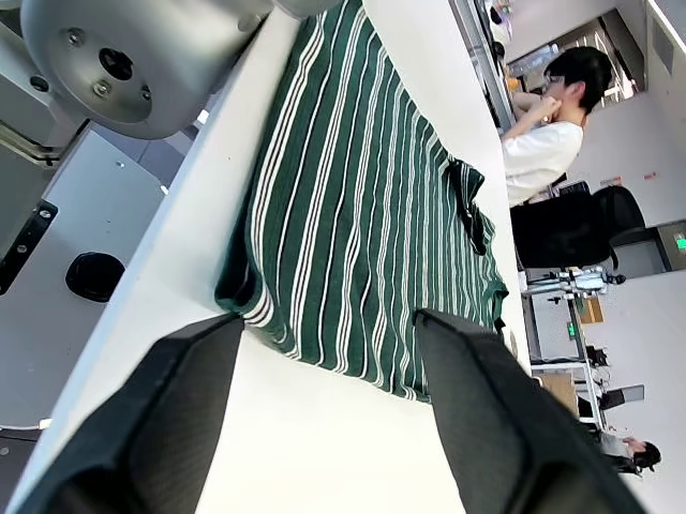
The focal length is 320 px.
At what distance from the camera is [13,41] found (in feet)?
0.584

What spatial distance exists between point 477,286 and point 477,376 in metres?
0.416

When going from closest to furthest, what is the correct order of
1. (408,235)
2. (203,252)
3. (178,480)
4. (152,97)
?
(178,480)
(203,252)
(152,97)
(408,235)

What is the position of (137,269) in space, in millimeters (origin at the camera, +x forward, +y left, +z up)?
(111, 69, 4)

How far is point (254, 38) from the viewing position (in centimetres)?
17.5

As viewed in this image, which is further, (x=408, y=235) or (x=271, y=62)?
(x=408, y=235)

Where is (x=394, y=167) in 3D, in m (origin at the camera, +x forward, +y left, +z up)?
(0.294, -0.050, 0.103)

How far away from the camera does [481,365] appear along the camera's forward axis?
0.216 ft

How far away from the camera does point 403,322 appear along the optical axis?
0.841 ft

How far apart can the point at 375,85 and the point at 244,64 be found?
0.157 metres

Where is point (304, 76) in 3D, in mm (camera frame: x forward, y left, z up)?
(196, 21, 123)

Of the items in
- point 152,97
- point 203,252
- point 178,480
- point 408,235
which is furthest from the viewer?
point 408,235

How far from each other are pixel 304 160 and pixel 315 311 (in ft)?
0.284

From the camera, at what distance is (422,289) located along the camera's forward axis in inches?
11.77

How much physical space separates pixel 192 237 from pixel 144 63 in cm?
10.6

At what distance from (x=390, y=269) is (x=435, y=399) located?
16.7 centimetres

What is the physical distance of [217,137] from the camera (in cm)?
14.3

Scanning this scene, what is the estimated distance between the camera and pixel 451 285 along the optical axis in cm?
36.5

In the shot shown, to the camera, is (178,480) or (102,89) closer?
(178,480)

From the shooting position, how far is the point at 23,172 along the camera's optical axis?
0.231 meters

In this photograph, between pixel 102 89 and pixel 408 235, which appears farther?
pixel 408 235

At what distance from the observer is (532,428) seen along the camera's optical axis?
56 mm
